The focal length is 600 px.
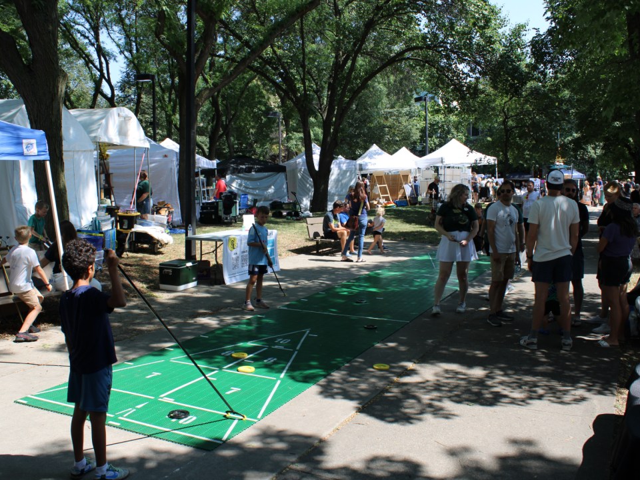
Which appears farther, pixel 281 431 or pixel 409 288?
pixel 409 288

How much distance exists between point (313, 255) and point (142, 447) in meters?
10.4

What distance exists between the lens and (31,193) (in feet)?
44.6

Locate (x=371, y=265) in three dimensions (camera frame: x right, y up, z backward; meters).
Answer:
(1.13, -0.55, -13.06)

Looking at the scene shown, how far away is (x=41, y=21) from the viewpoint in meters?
8.68

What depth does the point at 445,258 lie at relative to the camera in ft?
26.5

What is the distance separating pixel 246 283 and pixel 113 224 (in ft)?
13.0

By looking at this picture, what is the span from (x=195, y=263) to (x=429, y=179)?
2802 centimetres

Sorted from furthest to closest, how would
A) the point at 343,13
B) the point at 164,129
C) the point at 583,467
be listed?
the point at 164,129, the point at 343,13, the point at 583,467

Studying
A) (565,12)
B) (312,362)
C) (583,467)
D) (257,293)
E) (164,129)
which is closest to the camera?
(583,467)

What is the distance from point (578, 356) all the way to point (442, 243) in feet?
7.89

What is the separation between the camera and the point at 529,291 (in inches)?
396

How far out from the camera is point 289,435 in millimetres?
4538

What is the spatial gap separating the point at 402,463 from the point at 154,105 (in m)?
23.1

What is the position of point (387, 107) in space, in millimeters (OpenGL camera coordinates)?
(6211, 12331, -55567)

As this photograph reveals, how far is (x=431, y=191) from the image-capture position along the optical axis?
27.3 metres

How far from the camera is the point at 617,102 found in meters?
6.91

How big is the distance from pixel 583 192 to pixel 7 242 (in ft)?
118

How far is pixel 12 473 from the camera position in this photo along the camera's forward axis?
12.8 ft

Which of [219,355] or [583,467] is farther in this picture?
[219,355]

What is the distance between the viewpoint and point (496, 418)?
4.85 m

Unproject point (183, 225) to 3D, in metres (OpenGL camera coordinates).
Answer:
(-4.57, 0.48, -19.93)

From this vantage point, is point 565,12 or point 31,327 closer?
point 31,327
